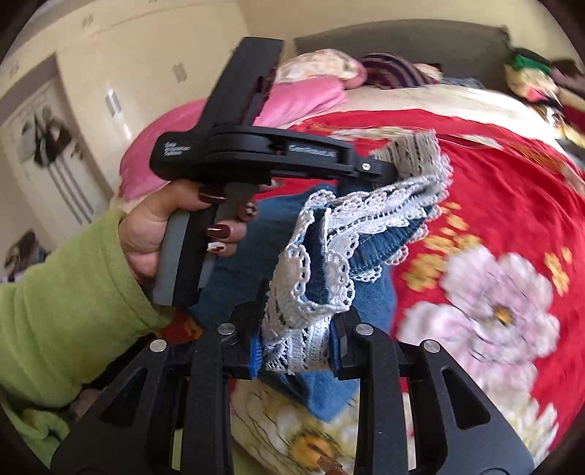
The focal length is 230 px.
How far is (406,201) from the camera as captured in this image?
0.123m

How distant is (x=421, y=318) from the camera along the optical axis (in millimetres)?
151

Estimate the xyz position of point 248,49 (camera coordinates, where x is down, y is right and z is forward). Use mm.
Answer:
(-117, -28, 107)

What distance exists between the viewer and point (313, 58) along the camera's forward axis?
40.66 inches

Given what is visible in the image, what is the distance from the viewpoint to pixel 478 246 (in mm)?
173

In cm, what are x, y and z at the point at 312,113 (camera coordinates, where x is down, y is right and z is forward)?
(-50.3, 8.5, 85.2)

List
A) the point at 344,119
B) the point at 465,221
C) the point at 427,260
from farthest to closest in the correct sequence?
1. the point at 344,119
2. the point at 465,221
3. the point at 427,260

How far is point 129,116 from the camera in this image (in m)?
1.549

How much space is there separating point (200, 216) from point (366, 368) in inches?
4.95

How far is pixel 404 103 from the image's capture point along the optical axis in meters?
0.741

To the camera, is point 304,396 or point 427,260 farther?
point 427,260

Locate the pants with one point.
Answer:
[311, 278]

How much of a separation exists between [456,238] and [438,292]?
74mm

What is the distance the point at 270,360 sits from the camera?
0.281 feet

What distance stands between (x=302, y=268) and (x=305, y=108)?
90.8 cm

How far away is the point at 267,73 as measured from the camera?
0.112 meters

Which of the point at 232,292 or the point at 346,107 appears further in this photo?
the point at 346,107

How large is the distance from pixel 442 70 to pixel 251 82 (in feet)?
6.651
